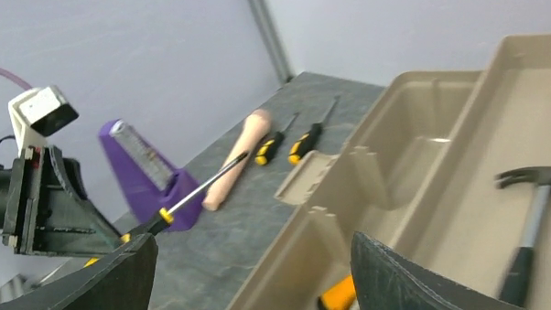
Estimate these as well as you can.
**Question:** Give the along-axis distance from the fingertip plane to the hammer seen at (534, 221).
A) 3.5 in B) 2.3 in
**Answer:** A

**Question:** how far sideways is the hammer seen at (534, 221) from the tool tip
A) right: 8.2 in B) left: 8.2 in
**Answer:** A

